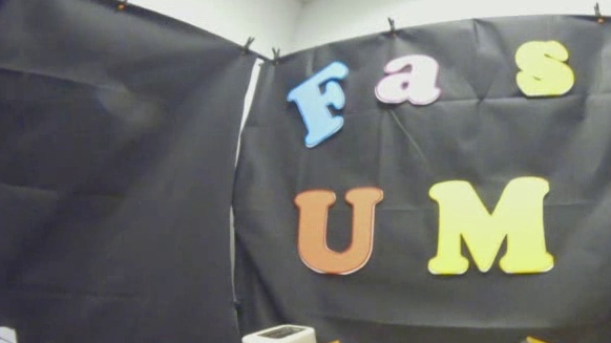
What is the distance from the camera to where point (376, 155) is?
1.13 meters

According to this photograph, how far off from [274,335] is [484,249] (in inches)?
26.21

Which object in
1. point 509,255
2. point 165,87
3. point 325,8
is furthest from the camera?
point 325,8

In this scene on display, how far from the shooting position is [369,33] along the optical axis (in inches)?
61.38

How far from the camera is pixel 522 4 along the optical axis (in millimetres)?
1074

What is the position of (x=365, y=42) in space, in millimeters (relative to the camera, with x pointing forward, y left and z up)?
(1380, -217, 649)

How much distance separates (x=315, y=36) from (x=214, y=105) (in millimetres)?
817

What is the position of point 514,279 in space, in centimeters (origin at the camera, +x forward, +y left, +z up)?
(71.5, -53.9, -32.3)

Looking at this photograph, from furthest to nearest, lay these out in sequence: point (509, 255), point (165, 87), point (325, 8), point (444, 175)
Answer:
point (325, 8) > point (165, 87) > point (444, 175) > point (509, 255)

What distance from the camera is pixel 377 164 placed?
1109 mm

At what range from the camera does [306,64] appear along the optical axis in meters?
1.53

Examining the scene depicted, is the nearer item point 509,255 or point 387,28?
point 509,255

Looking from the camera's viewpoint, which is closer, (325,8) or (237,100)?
(237,100)

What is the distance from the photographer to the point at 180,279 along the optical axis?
1.08 meters

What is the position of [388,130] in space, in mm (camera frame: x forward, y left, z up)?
(1143, -283, 165)

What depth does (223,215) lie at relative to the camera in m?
1.30

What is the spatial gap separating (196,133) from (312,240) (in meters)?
0.66

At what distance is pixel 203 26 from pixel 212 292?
1.42 m

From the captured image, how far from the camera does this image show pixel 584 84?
2.544 feet

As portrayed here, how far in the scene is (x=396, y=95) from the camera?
1.15m

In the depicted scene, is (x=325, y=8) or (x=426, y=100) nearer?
(x=426, y=100)

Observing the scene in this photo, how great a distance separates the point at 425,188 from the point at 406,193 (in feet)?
0.20

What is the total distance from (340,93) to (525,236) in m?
0.89
